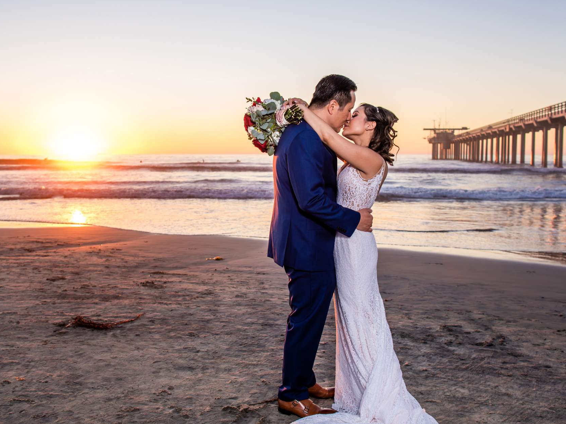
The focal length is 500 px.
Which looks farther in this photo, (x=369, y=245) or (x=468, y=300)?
(x=468, y=300)

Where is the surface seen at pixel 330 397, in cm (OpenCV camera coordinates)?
(30, 117, 321)

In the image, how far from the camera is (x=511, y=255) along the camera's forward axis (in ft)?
26.8

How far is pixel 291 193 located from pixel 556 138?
5042cm

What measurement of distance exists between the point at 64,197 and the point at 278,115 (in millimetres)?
19861

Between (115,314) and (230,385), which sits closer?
(230,385)

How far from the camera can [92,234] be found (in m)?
10.2

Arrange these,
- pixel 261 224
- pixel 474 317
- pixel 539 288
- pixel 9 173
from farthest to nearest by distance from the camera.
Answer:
pixel 9 173 → pixel 261 224 → pixel 539 288 → pixel 474 317

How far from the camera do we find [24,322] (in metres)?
4.27

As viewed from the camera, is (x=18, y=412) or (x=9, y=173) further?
(x=9, y=173)

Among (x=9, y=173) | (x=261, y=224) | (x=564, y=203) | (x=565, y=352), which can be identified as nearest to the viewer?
(x=565, y=352)

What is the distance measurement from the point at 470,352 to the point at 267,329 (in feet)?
5.21

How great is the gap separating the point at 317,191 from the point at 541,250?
24.5 ft

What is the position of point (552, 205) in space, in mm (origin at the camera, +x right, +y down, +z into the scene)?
(9037, -209, 16878)

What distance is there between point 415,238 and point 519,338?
6.15 m

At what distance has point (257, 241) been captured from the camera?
9374 millimetres

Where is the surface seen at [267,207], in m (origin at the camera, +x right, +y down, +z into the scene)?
(-0.53, -0.15, 16.78)

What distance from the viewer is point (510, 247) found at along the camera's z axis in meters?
8.95

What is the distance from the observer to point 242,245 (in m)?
8.77

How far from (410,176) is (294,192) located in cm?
3527

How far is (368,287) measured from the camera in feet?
9.60

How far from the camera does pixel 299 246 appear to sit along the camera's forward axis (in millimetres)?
2843

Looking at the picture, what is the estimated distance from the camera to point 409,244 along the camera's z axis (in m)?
9.33
